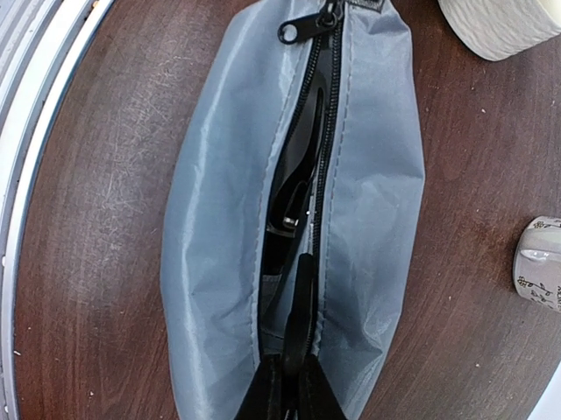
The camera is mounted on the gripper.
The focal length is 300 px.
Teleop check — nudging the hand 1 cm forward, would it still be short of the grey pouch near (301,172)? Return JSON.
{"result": true}
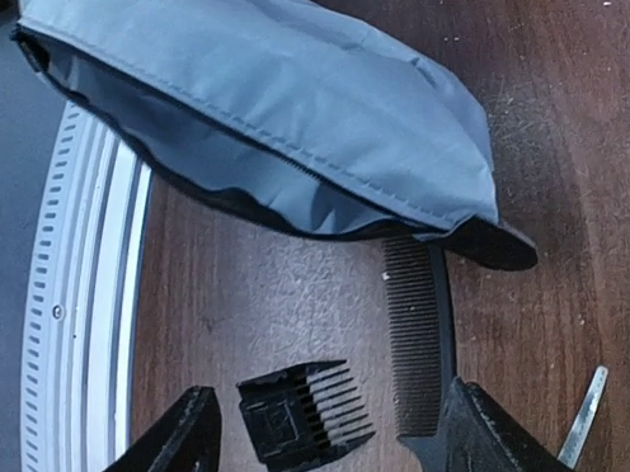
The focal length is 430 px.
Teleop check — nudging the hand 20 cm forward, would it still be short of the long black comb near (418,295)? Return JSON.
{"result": false}
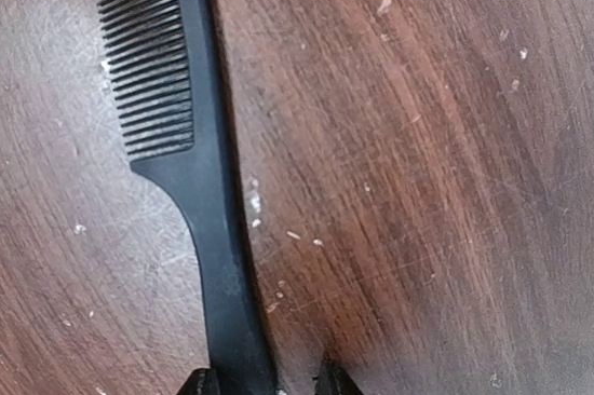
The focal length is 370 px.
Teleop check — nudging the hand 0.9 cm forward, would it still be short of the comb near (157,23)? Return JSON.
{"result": true}
